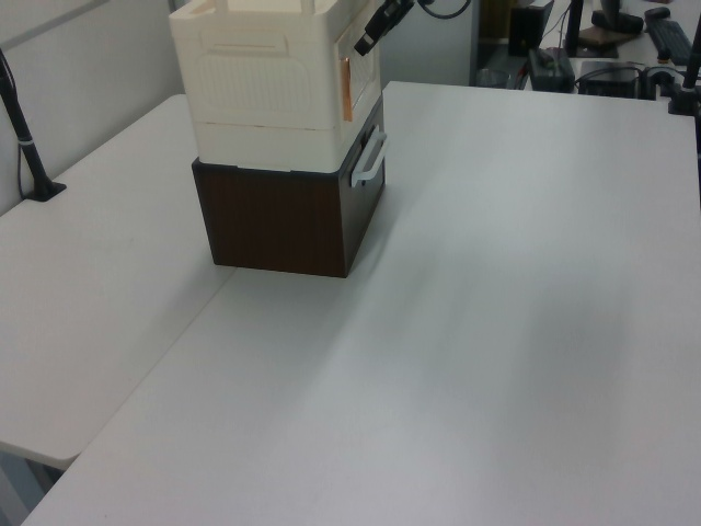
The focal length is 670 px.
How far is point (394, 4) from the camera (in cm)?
98.8
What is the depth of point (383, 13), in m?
0.979
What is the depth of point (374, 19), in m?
0.997
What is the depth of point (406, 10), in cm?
101.1
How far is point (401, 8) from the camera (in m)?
0.991
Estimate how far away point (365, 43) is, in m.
1.052
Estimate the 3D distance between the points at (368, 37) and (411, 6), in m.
0.080
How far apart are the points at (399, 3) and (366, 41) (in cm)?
8.4
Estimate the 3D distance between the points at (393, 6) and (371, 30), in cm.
5.2
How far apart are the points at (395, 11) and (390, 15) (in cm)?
2.4
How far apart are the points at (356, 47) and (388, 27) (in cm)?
6.2
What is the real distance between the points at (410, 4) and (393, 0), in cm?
5.3
